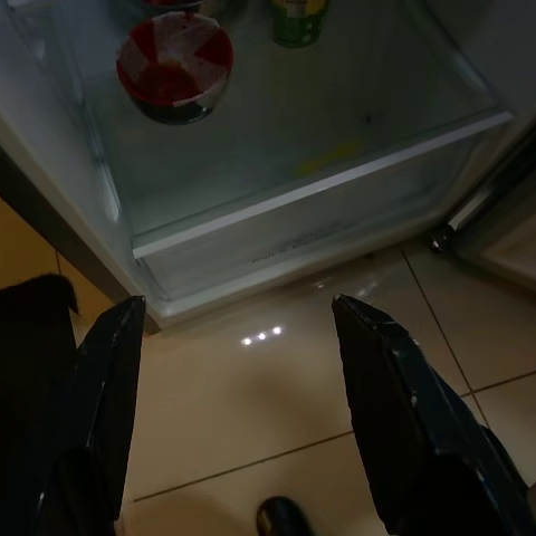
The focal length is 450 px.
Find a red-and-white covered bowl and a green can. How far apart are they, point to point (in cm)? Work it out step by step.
Red-and-white covered bowl: pixel (173, 66), depth ~ 51.0 cm
Green can: pixel (299, 19), depth ~ 49.5 cm
Offset in the image plane ~ 14.8 cm
Depth offset = 51.0 - 49.5 = 1.5 cm
Distance = sqrt(offset in the image plane**2 + depth offset**2) = sqrt(14.8**2 + 1.5**2) = 14.9 cm
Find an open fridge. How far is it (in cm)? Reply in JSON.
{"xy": [302, 189], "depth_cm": 48.9}
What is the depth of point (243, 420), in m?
0.706
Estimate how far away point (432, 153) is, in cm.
50.4
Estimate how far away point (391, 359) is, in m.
0.080
